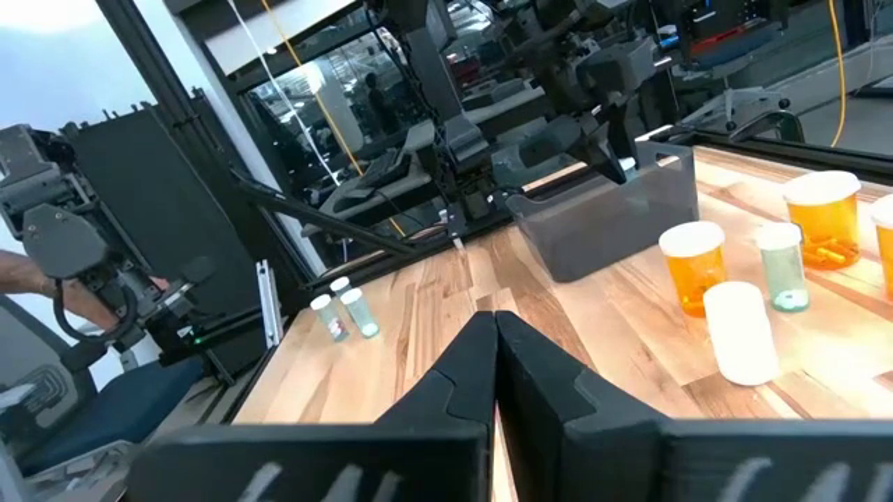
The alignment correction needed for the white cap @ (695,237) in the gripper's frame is 17.3 cm to the right and 5.7 cm down.
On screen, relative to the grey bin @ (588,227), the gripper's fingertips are lower.
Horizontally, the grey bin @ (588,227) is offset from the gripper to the right.
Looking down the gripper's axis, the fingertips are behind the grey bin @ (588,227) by 35.1 cm.
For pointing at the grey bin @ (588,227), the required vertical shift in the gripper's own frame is down.
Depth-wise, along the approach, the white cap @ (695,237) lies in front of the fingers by 23.3 cm.
